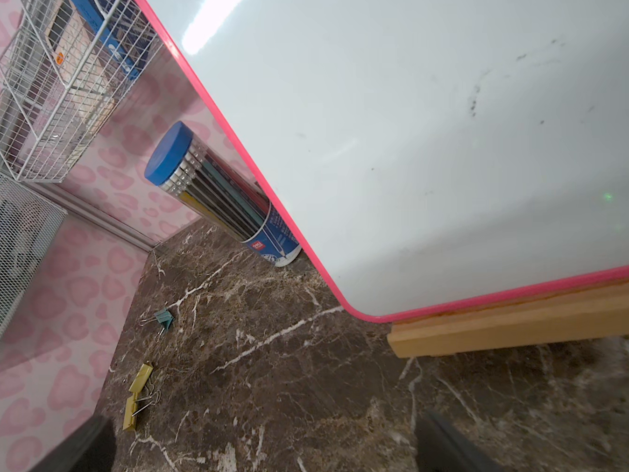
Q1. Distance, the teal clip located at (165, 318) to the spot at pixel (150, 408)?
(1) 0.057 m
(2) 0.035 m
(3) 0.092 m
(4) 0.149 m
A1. (4) 0.149 m

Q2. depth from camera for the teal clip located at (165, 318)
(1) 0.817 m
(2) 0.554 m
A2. (2) 0.554 m

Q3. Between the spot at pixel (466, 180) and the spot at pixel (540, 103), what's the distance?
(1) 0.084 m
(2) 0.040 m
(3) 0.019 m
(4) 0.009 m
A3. (2) 0.040 m

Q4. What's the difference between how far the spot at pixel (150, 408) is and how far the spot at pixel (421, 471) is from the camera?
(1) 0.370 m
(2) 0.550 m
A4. (1) 0.370 m

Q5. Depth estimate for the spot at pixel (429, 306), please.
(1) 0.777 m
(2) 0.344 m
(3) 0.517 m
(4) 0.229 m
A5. (4) 0.229 m

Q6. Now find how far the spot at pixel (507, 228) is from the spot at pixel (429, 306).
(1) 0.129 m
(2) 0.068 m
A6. (2) 0.068 m

